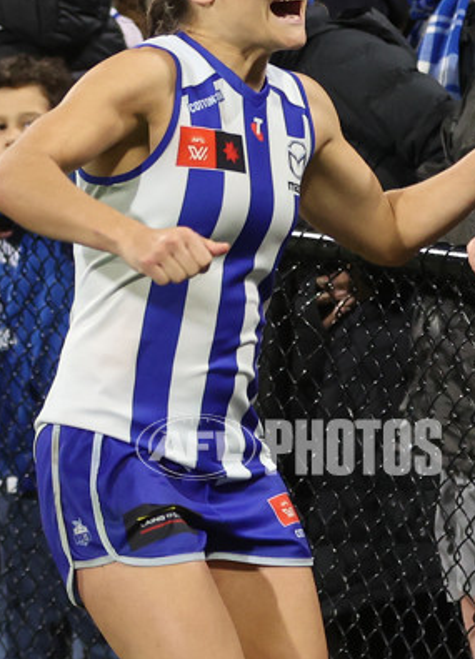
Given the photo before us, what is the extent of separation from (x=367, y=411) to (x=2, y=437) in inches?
67.8

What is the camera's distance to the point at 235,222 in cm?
701

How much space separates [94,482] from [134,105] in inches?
25.3

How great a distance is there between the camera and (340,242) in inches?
312

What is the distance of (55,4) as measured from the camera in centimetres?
1079

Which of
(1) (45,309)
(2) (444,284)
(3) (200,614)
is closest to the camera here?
(3) (200,614)

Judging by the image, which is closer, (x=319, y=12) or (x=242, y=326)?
(x=242, y=326)

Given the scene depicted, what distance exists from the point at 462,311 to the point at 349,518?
3.16ft

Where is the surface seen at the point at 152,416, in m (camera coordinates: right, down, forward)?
(-0.14, 0.15, 7.01)

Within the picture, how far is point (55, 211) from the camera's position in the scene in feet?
21.7

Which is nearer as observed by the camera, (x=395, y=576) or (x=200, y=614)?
(x=200, y=614)

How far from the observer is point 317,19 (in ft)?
31.9

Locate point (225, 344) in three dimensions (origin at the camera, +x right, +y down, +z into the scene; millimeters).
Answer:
(-20, 26, 7109)

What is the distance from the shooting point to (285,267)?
9.19m

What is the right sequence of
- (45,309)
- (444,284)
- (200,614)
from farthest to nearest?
(45,309) > (444,284) > (200,614)

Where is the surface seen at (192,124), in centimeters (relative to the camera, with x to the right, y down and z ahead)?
(-8, -34, 695)

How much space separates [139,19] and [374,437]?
350cm

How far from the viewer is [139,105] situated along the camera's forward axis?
688cm

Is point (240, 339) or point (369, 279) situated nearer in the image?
point (240, 339)

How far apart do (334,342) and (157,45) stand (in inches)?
89.0

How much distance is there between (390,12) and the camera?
36.1ft

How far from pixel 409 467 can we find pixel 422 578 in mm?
289

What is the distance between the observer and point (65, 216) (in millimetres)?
6610
